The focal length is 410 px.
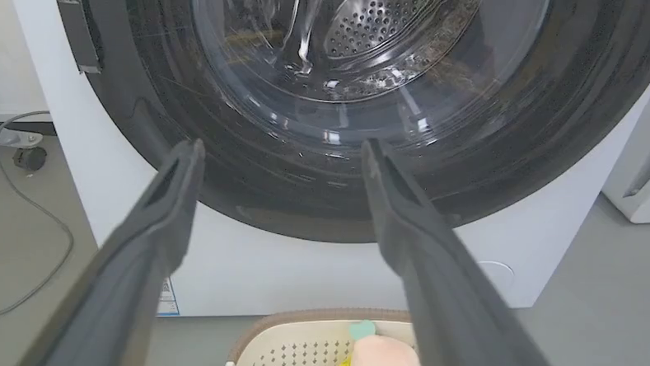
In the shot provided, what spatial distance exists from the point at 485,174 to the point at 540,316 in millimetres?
380

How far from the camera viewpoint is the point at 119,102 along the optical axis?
1.089ft

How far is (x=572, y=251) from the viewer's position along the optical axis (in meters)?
0.779

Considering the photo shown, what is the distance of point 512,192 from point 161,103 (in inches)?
13.74

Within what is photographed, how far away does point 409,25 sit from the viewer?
385mm

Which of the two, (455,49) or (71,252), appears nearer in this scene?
(455,49)

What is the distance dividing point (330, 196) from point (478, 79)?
18.7cm

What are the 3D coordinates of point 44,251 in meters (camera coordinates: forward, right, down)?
(0.708, -0.514, 0.126)

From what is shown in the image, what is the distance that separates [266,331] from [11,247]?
0.572 metres

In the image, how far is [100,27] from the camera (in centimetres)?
29.0

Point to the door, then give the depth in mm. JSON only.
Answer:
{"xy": [377, 5], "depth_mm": 369}

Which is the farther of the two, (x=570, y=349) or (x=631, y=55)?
(x=570, y=349)

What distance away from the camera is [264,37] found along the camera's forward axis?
372 mm

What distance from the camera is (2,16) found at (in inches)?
29.94

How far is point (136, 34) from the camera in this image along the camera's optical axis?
0.301 m

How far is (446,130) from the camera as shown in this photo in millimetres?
411

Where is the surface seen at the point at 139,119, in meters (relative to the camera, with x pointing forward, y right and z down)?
(0.345, -0.168, -0.056)

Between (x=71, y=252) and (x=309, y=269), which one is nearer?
(x=309, y=269)
